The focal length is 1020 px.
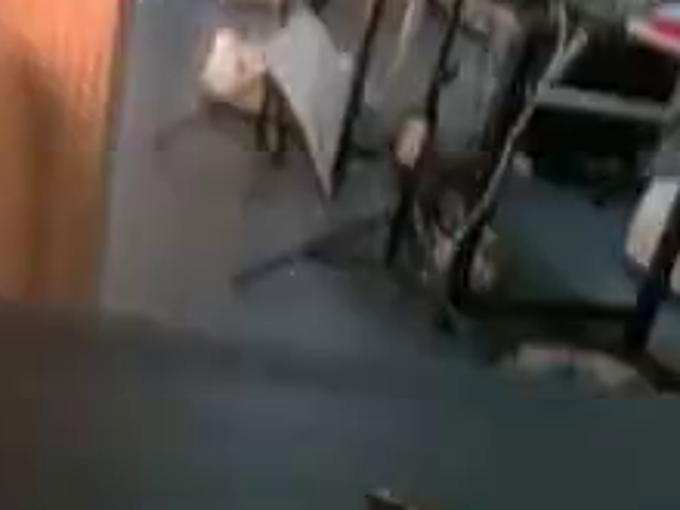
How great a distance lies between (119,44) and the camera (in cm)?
95.0

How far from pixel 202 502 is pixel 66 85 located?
2.217ft

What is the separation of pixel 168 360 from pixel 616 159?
12.773 ft

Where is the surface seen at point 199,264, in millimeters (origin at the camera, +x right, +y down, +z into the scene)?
(-364, 24, 2599)

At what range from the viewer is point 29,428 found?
43.7cm

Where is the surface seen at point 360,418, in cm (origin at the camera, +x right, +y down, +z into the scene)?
(0.8, 8.0, 50.8)

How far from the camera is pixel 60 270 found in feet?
3.495

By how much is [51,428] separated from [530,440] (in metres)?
0.235

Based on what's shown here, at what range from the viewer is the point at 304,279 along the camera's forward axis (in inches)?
103.24

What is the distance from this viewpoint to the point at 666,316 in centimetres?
290.9

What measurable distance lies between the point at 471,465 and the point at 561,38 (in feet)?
6.443

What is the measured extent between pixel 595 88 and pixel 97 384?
12.930 ft

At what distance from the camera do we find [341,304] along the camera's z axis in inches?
99.97

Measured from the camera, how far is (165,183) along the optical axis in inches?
120.63

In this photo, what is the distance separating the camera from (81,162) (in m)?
1.015

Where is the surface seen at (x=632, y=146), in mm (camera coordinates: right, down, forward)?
(1085, -412, 4202)

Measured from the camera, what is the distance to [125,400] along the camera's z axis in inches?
18.72
